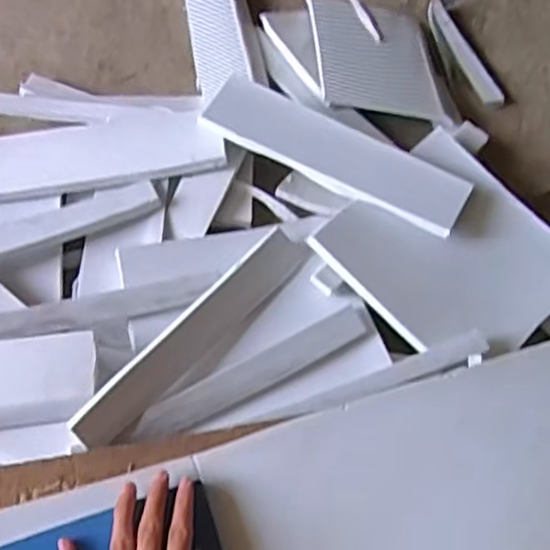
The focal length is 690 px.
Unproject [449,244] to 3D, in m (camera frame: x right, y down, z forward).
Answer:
(0.173, -0.030, 0.689)

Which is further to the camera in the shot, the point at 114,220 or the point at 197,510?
the point at 114,220

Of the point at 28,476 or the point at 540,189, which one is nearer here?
the point at 28,476

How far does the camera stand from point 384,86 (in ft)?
2.635

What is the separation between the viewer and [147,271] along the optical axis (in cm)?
67.2

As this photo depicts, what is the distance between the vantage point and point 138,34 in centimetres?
89.2

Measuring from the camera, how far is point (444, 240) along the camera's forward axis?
2.269ft

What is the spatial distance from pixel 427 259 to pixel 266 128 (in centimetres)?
21.7

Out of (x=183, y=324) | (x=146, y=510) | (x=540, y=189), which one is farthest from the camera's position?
(x=540, y=189)

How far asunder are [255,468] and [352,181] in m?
0.322

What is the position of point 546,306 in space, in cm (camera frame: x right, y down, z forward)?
(26.5, 3.1, 67.8)

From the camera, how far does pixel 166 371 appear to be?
59.6cm

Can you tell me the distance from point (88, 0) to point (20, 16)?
9.1 centimetres

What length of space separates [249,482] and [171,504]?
0.063m

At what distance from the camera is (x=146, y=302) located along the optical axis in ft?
2.148

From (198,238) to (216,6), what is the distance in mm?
353

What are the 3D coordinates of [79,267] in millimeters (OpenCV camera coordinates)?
(-196, -7, 694)

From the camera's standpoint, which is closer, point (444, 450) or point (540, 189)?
point (444, 450)

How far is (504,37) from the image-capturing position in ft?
2.993

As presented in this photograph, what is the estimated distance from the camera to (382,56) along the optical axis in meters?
0.820

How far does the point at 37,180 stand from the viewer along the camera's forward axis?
73.3 centimetres

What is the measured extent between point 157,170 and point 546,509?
480 millimetres

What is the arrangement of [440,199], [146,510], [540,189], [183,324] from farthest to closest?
[540,189] > [440,199] > [183,324] > [146,510]
